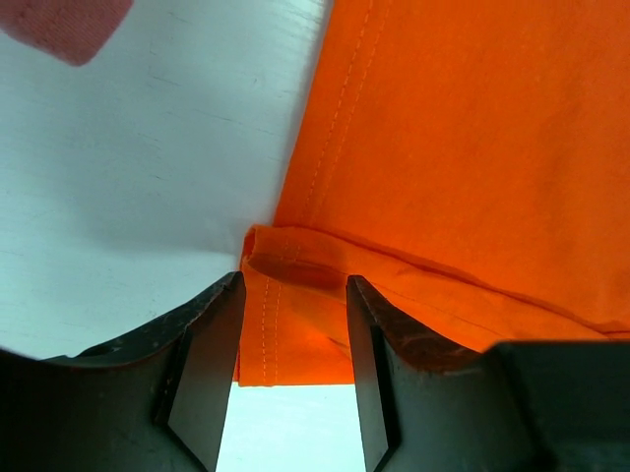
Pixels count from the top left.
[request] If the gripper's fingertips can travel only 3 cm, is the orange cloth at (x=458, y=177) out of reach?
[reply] yep
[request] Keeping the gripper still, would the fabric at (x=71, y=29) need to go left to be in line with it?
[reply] nope
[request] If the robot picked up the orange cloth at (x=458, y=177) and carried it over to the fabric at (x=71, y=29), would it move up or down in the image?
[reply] up
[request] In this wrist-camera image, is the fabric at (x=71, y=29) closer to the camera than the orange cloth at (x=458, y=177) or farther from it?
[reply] closer
